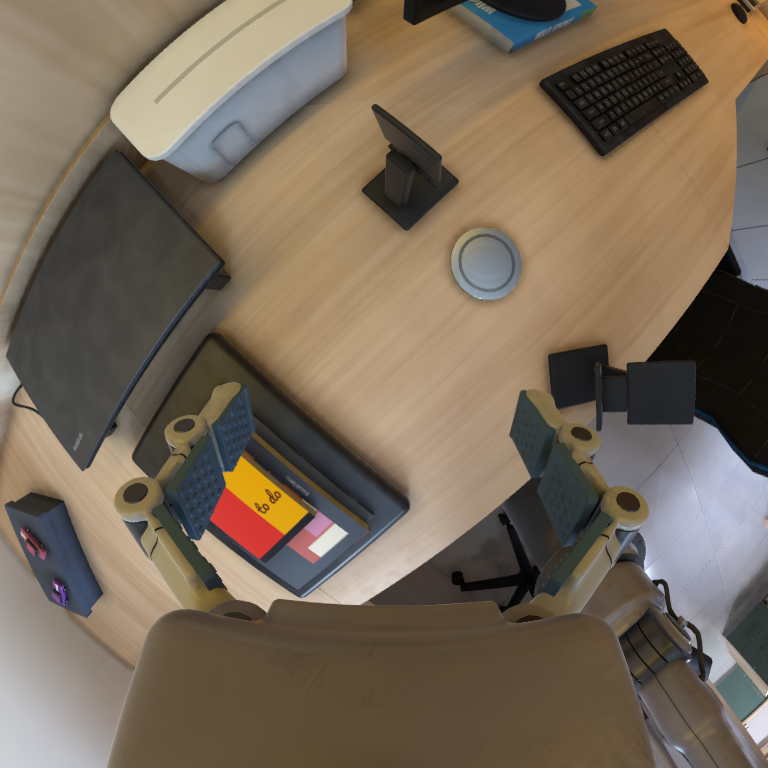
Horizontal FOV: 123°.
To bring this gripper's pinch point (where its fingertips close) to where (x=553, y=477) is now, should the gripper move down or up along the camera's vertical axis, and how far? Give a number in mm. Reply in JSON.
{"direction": "down", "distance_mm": 20}

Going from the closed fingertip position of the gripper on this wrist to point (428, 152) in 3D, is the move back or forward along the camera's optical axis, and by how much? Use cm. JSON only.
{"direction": "forward", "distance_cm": 8.3}

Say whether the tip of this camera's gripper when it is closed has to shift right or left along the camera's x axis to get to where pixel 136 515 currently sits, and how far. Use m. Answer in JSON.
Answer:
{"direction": "left", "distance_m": 0.062}

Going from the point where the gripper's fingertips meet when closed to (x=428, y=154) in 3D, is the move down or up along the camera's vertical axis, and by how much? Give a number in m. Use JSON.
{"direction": "up", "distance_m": 0.178}

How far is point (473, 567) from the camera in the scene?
139.1cm

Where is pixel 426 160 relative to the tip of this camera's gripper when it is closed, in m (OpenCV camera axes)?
(0.034, -0.188, 0.107)

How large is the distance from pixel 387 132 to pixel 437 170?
58 millimetres

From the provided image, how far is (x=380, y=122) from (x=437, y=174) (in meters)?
0.066

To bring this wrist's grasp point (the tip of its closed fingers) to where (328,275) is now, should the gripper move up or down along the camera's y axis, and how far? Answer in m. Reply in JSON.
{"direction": "up", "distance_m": 0.138}

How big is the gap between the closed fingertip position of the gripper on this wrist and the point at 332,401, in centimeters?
30.5

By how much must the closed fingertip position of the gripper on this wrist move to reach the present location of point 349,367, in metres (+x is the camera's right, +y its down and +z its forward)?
(-0.041, -0.030, 0.290)

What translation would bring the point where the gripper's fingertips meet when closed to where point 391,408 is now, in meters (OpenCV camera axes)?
(0.009, 0.020, 0.301)

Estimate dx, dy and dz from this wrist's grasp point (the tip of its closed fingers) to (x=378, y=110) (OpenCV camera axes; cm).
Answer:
(-0.4, -21.4, 7.4)

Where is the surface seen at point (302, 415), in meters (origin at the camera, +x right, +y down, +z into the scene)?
(-0.097, 0.037, 0.417)

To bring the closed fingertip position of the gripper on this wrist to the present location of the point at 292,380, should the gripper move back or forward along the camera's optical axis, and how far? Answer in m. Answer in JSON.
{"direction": "forward", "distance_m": 0.293}

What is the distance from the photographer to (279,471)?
0.401 meters

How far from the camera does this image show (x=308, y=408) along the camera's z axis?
1.442 ft

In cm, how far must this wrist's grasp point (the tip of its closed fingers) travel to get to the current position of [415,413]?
30.6

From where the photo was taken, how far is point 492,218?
1.296ft

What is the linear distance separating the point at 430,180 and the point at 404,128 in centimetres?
11.2
